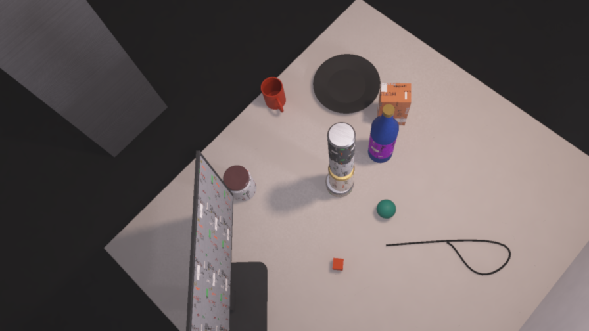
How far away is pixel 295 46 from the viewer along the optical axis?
274.0cm

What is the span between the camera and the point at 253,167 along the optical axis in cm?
154.9

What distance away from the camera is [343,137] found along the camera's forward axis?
1.14 metres

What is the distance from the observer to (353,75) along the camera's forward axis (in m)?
1.62

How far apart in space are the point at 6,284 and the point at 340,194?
1.92 meters

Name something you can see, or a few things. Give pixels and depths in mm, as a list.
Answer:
- plate (346,83): 1609 mm
- can (341,142): 1131 mm
- cube (338,264): 1397 mm

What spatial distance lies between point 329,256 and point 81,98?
136.8 centimetres

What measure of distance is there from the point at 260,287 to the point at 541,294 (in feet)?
2.54

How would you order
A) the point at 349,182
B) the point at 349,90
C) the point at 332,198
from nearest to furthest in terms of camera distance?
the point at 349,182 < the point at 332,198 < the point at 349,90

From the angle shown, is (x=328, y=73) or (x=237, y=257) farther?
(x=328, y=73)

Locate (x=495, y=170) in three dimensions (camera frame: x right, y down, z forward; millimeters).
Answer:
(600, 15, 1474)

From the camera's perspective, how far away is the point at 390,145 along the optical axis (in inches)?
54.60

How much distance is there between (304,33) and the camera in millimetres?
2761

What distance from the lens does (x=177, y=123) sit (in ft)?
8.70

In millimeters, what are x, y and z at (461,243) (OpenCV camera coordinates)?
(477, 225, 1413)

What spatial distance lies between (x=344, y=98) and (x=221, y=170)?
457mm

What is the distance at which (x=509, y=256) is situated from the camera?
4.538 feet

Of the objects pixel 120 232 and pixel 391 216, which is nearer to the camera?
pixel 391 216
